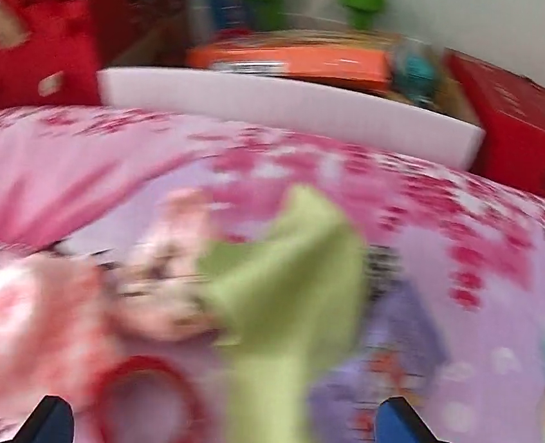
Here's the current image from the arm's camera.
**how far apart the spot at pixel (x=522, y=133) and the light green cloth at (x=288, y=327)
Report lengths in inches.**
16

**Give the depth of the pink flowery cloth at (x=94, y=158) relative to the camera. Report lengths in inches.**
13

